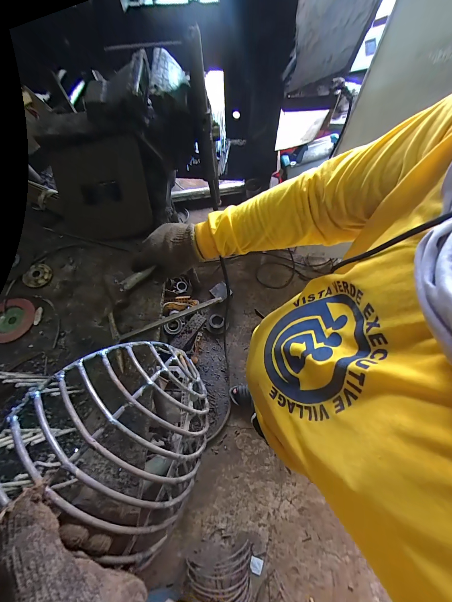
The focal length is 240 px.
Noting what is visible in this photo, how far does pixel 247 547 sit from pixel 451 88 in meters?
2.00

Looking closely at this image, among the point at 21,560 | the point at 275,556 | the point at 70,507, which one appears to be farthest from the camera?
the point at 275,556

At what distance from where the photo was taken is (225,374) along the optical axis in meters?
1.25

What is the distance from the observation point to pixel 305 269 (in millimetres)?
1455

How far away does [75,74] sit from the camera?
1.15m

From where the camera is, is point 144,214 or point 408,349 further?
point 144,214

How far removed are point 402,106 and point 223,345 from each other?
129.5 cm

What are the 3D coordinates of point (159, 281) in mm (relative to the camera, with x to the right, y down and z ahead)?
(-138, -40, 487)

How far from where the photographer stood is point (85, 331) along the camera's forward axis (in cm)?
46.6

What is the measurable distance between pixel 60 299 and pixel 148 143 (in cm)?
36.5

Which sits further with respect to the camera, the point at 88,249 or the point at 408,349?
the point at 88,249

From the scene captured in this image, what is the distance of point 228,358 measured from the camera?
128.5cm

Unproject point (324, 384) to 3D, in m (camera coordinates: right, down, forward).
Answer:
(0.097, 0.081, 0.230)

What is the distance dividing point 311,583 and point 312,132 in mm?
2005

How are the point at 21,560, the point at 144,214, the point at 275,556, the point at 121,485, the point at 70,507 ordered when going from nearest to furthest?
the point at 21,560 < the point at 70,507 < the point at 121,485 < the point at 144,214 < the point at 275,556

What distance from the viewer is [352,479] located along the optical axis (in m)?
0.17

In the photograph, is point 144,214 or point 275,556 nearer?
point 144,214

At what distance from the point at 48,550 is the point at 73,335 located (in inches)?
14.87

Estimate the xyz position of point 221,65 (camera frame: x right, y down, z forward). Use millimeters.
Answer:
(-18, -904, 900)

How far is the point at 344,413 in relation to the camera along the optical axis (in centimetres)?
20.1

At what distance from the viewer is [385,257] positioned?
0.666ft

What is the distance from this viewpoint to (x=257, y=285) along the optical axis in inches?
55.43

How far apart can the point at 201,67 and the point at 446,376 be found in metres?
0.51
